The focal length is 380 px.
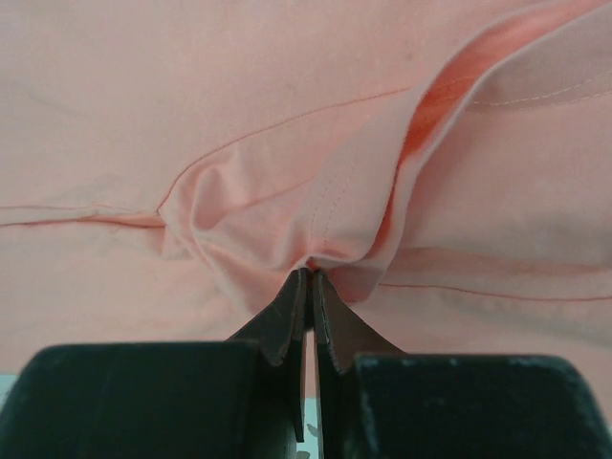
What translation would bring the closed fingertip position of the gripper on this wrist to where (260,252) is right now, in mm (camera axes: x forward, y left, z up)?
(16, 22, 10)

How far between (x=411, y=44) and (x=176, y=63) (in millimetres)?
105

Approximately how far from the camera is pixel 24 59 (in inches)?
7.62

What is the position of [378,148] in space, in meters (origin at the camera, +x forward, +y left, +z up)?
(0.138, -0.024, 0.032)

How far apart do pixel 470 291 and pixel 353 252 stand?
0.055 m

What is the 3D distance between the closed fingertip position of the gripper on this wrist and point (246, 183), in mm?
54

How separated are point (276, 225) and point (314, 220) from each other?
21 mm

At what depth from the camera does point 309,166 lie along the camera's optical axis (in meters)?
0.160

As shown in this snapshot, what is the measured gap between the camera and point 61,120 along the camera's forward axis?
0.198 metres

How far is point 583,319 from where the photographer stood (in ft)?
0.490

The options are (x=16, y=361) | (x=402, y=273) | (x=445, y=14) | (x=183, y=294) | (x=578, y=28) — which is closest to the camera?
(x=578, y=28)

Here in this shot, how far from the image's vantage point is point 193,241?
183 millimetres

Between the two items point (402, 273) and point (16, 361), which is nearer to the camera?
point (402, 273)

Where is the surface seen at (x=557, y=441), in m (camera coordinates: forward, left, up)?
(0.029, -0.019, -0.016)

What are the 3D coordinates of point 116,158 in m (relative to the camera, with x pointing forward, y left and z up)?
(0.195, 0.103, 0.040)

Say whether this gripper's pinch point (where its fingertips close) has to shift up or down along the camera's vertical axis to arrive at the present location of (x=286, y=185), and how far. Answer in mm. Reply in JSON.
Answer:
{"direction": "up", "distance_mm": 40}

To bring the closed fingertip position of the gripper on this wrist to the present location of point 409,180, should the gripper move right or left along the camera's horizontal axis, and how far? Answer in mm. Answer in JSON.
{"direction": "right", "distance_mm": 36}

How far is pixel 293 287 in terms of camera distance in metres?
0.123

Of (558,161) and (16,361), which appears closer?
(558,161)

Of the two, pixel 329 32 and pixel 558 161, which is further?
pixel 329 32

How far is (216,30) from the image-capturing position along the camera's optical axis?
16.2 centimetres

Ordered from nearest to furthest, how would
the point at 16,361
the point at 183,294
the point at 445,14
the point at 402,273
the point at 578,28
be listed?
the point at 578,28, the point at 445,14, the point at 402,273, the point at 183,294, the point at 16,361

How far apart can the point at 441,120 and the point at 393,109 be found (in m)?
0.018

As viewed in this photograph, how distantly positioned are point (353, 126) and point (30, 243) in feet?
0.704

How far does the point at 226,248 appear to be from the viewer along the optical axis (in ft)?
0.561

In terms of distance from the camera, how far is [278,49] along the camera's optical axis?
0.516 feet

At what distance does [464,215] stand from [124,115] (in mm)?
166
